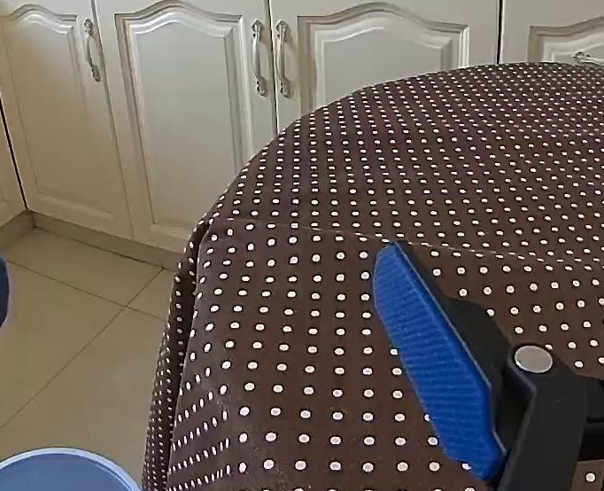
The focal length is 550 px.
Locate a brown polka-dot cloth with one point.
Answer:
(587,232)

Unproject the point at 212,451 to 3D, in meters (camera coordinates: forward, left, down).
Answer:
(0.230, 0.035, 0.094)

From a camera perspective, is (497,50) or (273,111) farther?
(273,111)

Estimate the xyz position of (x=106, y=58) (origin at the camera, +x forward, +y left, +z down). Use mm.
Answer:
(1048, 410, -390)

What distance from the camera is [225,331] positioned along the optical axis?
252 mm

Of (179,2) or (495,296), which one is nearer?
(495,296)

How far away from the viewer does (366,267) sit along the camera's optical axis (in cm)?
28.0

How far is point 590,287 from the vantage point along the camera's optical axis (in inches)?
9.76

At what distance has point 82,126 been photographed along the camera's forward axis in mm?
1185

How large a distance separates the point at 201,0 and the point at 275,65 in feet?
0.60

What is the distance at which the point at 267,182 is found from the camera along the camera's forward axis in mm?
355

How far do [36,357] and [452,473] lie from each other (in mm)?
1113

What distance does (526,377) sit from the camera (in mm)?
84

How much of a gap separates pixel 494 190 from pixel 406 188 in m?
0.06

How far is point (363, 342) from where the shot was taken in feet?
0.79

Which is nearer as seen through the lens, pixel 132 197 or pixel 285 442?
pixel 285 442

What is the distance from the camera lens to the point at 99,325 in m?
1.19
